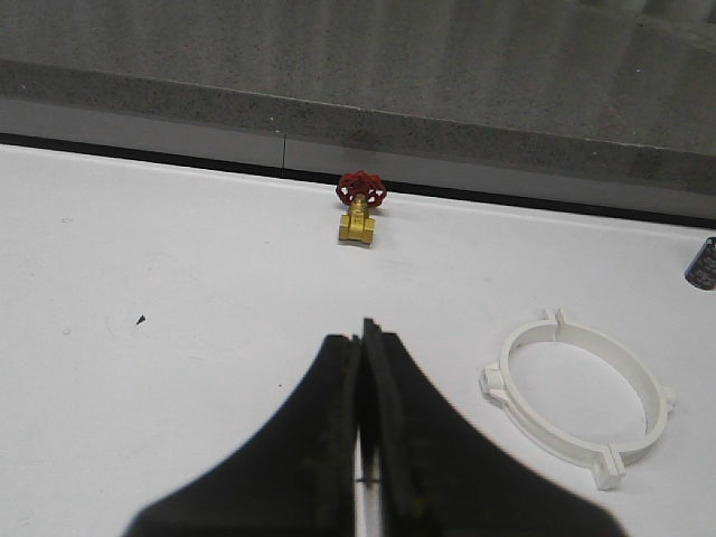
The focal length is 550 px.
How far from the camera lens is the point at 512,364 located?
44.4 centimetres

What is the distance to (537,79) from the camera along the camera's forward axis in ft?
2.223

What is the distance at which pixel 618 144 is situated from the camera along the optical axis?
567mm

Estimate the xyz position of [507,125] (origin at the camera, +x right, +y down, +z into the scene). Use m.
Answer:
(0.153, -0.121, 0.566)

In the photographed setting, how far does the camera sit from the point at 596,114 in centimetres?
60.7

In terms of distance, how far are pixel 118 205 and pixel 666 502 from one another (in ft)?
1.688

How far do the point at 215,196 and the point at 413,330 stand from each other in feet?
0.839

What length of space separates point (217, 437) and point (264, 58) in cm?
43.2

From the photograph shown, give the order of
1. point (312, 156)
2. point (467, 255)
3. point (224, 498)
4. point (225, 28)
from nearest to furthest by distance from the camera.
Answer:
point (224, 498), point (467, 255), point (312, 156), point (225, 28)

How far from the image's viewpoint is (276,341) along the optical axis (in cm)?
42.8

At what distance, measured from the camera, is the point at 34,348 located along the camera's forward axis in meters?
0.395

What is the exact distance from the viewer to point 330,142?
591 millimetres

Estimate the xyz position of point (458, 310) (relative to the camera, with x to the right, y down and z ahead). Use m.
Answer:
(0.088, 0.059, 0.485)

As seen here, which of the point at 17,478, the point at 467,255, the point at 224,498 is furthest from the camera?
the point at 467,255

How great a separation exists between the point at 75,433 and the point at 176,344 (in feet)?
0.292

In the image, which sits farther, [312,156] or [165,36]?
[165,36]

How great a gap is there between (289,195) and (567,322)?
305 mm

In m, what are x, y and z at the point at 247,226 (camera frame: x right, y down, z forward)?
(-0.109, -0.017, 0.538)

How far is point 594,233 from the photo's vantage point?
1.980 feet

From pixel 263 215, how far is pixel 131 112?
6.98 inches

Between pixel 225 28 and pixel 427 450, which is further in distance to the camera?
pixel 225 28

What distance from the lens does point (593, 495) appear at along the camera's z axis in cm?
36.6

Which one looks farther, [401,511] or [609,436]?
[609,436]
